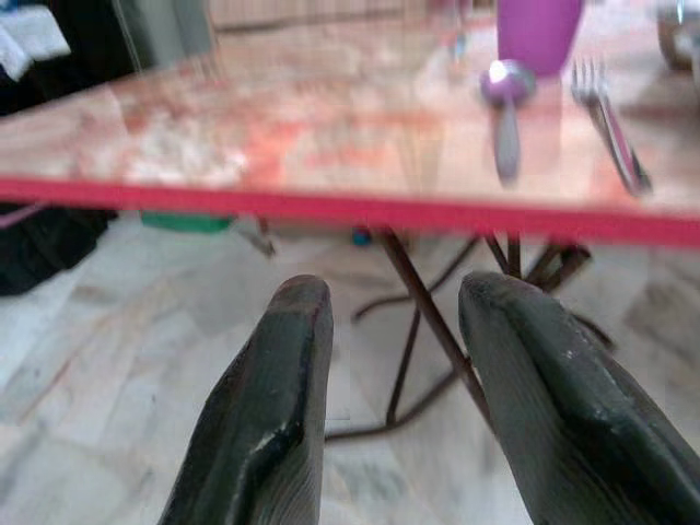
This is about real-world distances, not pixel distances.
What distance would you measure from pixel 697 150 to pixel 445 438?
81.5cm

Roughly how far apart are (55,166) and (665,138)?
1.249 ft

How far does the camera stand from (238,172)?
0.259 m

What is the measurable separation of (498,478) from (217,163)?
0.822 m

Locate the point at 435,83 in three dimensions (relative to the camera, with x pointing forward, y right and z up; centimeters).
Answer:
(38.1, 7.4, 15.2)

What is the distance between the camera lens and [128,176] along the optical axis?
0.898 ft

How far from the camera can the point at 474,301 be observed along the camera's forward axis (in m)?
0.102

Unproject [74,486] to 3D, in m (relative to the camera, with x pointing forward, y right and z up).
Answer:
(0.897, -0.565, -0.465)

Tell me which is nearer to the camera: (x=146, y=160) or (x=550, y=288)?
(x=146, y=160)

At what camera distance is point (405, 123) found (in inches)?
11.79

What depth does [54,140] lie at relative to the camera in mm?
359

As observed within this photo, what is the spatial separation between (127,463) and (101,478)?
5.3 centimetres

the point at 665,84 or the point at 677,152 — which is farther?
the point at 665,84

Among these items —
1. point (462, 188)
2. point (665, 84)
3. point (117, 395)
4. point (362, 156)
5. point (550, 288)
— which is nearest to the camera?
point (462, 188)

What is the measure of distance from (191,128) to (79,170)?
92 millimetres

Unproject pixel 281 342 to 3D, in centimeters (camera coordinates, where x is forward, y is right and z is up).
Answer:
(6.6, -1.0, -1.3)

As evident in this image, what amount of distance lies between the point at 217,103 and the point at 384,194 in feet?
0.872

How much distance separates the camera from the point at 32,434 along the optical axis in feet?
3.315

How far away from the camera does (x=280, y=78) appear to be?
47.5cm

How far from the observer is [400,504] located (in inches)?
31.99

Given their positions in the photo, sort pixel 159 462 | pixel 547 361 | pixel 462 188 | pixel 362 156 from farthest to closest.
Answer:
pixel 159 462 → pixel 362 156 → pixel 462 188 → pixel 547 361

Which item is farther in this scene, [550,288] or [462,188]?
[550,288]

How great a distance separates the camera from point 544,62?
35.8 centimetres
